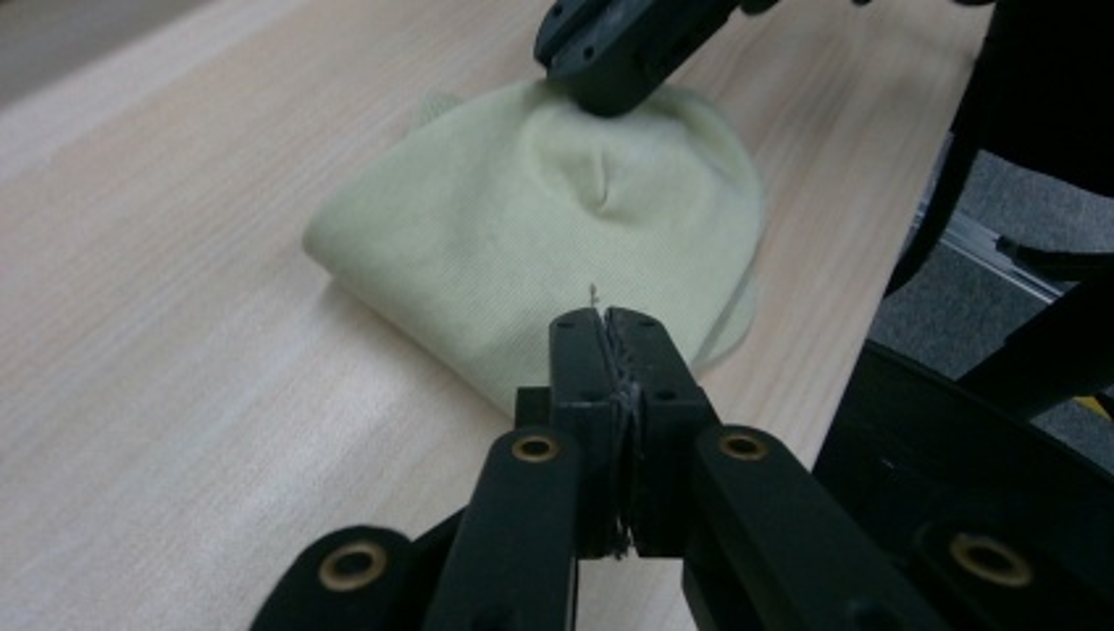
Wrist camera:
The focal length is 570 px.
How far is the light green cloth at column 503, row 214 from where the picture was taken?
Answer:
129 mm.
